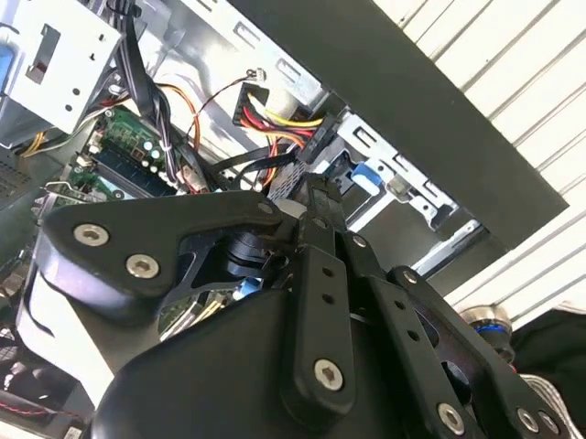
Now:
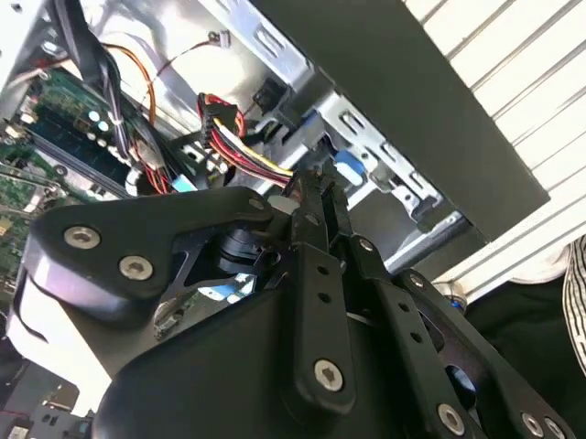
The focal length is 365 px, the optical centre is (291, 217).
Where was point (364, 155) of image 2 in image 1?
[380, 168]
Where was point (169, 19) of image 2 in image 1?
[212, 60]
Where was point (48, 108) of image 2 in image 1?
[111, 140]
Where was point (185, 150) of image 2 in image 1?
[226, 174]
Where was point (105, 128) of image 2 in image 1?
[157, 156]
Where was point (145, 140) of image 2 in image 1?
[190, 164]
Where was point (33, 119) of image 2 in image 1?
[98, 149]
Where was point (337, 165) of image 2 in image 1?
[355, 177]
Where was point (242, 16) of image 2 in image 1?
[265, 50]
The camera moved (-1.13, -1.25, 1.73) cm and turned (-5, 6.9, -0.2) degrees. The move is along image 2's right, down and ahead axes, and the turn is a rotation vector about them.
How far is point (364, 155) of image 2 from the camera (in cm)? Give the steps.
In image 1: (380, 168)
Lens distortion: small
With the camera's turn undone = (380, 168) rotated by (5, -6.9, 0.2) degrees = (336, 137)
Shift in x = 336 - 364 = -28 px
Pixels from centre = 336 - 291 = 45 px
Depth = (focal length * move right - pixels from centre * move ahead) / shift = (365 * (-1.13) - 45 * 1.73) / (-28) = (-412.45 - 77.85) / (-28) = -490.3 / (-28) = 17.5 cm
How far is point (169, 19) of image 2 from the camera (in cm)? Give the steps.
In image 1: (212, 60)
Lens distortion: small
With the camera's turn undone = (212, 60) rotated by (5, -6.9, 0.2) degrees = (161, 14)
Shift in x = 161 - 169 = -8 px, too small to triangulate
Depth by eye ≈ 27.4 cm
